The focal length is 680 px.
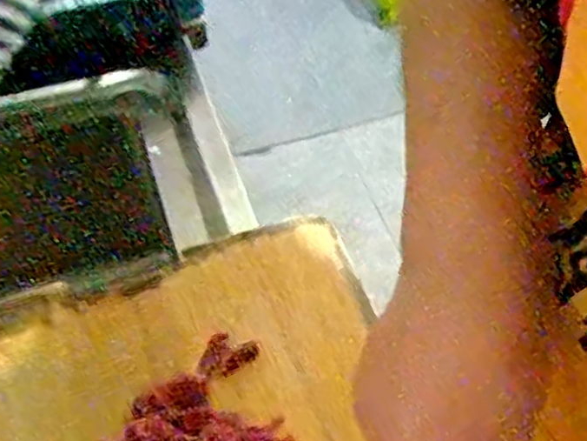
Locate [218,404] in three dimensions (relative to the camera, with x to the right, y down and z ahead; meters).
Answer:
(-0.047, 0.116, 0.421)

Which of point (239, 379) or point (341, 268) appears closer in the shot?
point (239, 379)

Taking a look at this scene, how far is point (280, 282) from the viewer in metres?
0.48

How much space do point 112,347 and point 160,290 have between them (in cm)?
5.0

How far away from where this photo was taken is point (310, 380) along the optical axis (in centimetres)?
43.3

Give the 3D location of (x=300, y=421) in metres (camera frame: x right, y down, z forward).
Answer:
(0.005, 0.125, 0.415)

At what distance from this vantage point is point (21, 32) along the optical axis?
0.59 meters

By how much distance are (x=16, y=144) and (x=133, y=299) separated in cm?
27.4

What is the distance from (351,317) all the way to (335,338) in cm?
2.0

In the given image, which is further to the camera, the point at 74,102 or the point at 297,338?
the point at 74,102

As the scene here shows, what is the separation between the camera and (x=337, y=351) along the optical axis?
44.6 cm

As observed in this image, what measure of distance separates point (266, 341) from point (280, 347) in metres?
0.01

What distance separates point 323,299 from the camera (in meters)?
0.47

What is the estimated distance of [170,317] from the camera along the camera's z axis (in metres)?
0.46

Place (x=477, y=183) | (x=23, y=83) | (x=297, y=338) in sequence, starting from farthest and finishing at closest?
(x=23, y=83) → (x=297, y=338) → (x=477, y=183)

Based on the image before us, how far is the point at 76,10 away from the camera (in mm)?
605

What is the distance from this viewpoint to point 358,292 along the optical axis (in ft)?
1.56

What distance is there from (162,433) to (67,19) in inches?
14.74

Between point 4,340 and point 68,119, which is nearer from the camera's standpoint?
point 4,340

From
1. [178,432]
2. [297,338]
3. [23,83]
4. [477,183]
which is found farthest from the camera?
[23,83]

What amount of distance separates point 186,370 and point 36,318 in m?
0.12

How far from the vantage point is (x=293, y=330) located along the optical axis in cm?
45.4

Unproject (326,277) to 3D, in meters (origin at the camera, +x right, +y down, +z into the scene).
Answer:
(0.024, 0.041, 0.482)
